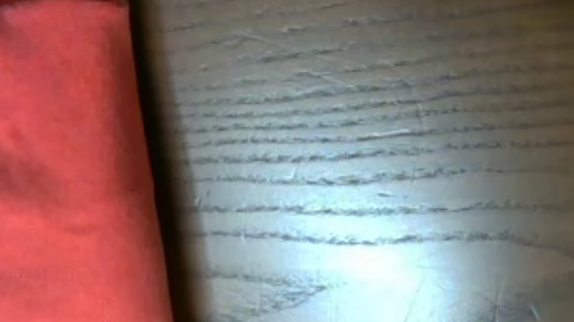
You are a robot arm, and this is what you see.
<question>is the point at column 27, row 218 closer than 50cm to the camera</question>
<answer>yes</answer>
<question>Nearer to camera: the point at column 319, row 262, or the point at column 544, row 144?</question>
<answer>the point at column 544, row 144</answer>
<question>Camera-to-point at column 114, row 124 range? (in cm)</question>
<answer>17.7cm</answer>
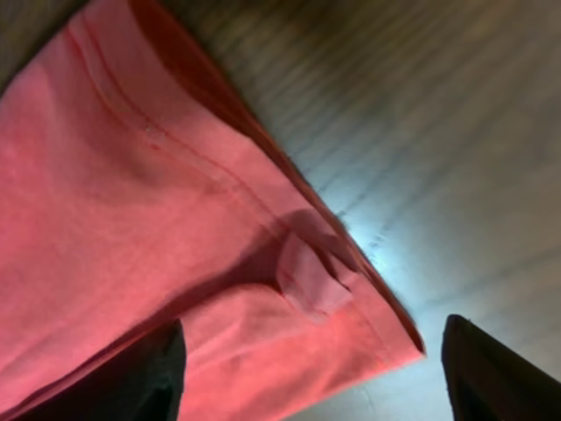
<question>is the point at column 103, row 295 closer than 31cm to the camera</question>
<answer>yes</answer>
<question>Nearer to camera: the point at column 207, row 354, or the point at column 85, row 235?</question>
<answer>the point at column 85, row 235</answer>
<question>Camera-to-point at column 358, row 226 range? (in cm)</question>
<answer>15.0cm</answer>
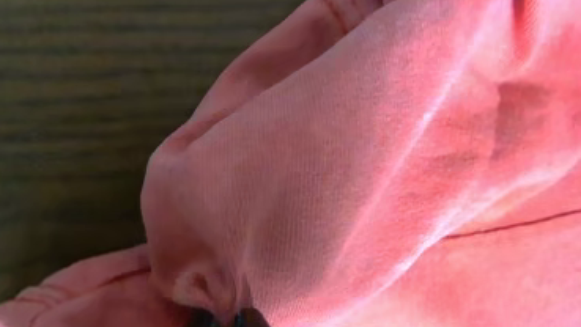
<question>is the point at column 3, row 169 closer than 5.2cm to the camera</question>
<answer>no</answer>
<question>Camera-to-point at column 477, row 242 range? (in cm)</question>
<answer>16.8cm</answer>
